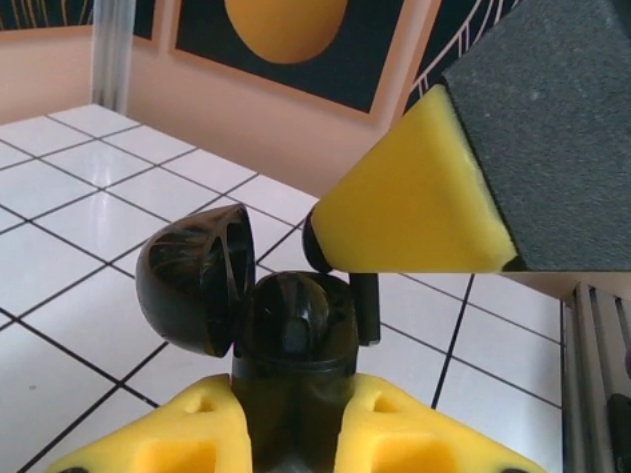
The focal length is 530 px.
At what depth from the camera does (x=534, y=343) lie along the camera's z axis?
0.534 meters

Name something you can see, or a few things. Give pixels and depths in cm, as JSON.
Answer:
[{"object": "black earbud", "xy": [364, 304], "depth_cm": 11.5}, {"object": "lid", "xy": [198, 284], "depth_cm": 7.7}, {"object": "black charging case", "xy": [295, 364], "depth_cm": 7.9}]

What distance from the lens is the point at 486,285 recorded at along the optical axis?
60.9cm

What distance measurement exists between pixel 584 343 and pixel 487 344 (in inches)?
4.81

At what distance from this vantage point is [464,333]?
518 millimetres

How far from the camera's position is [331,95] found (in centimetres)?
70.2

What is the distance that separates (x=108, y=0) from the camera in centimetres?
73.6

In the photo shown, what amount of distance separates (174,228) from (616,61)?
0.261ft

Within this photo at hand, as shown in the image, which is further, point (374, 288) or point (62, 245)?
point (62, 245)

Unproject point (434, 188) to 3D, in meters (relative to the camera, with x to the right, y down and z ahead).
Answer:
(0.021, -0.009, 0.095)

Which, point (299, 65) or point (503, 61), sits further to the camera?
point (299, 65)

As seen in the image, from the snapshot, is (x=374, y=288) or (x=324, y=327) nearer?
(x=324, y=327)

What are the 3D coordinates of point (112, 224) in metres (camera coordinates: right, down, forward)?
(-0.205, -0.012, 0.520)

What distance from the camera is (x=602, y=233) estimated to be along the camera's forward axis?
9.1cm

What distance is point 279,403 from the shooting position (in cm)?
8.1

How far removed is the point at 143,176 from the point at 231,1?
10.85 inches

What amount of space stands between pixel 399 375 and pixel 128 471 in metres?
0.401

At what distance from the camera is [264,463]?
0.086 metres
